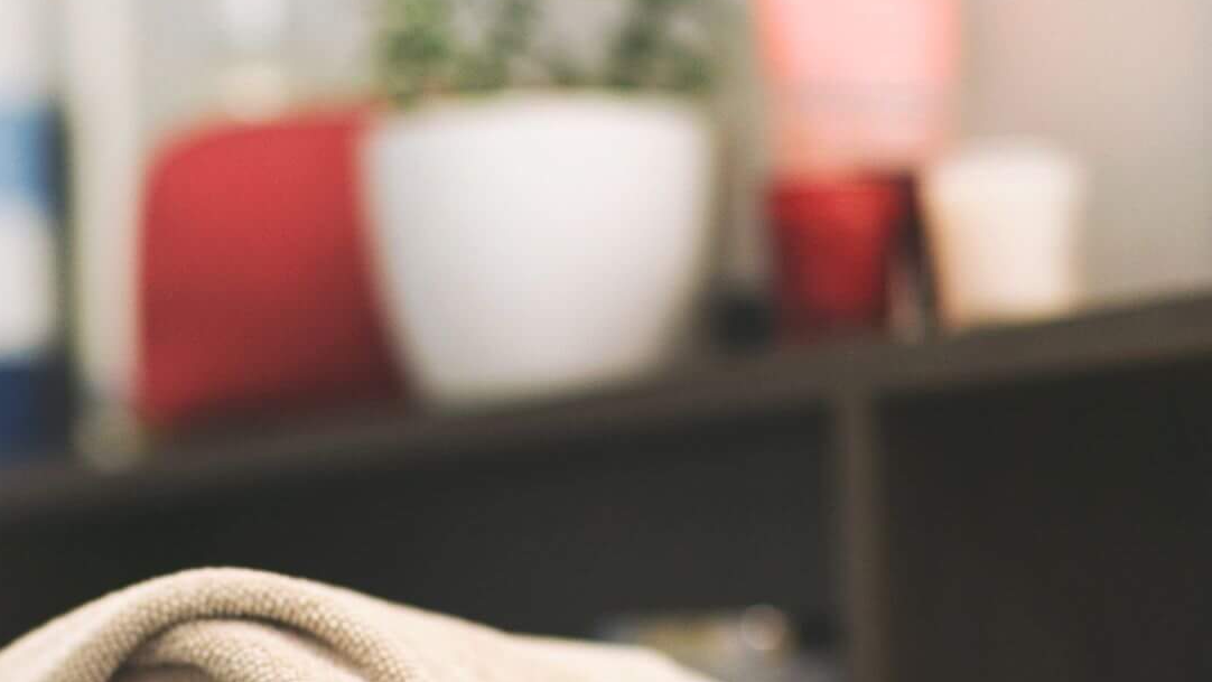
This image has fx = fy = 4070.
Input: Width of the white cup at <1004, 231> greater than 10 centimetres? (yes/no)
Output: No
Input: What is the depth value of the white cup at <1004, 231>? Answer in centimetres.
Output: 133.4 centimetres
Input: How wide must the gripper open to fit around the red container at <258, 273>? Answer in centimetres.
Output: 8.8 centimetres
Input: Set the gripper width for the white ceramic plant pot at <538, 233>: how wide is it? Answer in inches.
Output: 4.7 inches
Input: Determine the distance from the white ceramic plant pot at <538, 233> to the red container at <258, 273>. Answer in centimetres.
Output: 17.0 centimetres
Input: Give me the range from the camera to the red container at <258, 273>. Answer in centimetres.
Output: 154.6 centimetres
